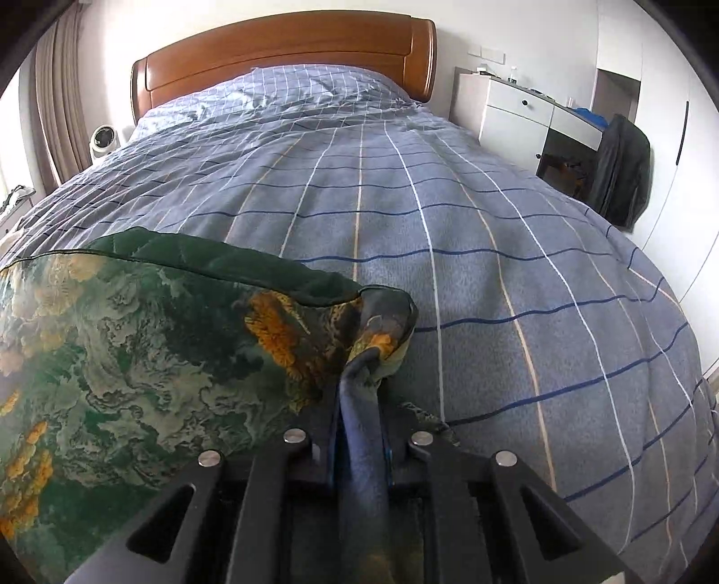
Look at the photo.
Which is closer to the camera if you compare the spot at pixel <267, 144> and the spot at pixel <272, 107>? the spot at pixel <267, 144>
closest to cam between the spot at pixel <277, 108> and the spot at pixel <507, 135>? the spot at pixel <277, 108>
The spot at pixel <427, 109> is how far from the camera? 89.3 cm
Which is at less depth: the spot at pixel <295, 453> or the spot at pixel <191, 112>? the spot at pixel <295, 453>
Can you estimate how far the spot at pixel <507, 135> is from the spot at pixel <427, 109>? 49.8 cm
